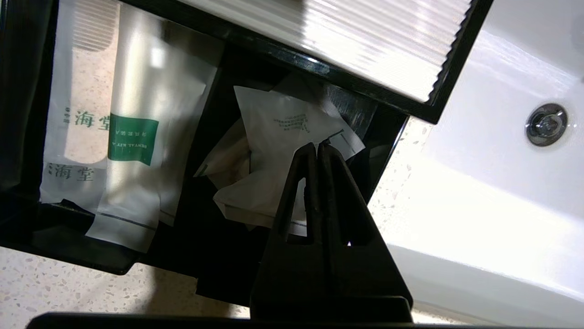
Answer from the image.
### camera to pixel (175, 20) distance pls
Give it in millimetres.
About 128 millimetres.

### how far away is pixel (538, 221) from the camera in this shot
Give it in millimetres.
About 433 millimetres.

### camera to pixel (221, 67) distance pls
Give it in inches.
About 7 inches.

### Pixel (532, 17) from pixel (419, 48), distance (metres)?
About 0.24 metres.

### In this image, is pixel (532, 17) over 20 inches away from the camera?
No.

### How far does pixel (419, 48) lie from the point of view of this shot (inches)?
About 6 inches.

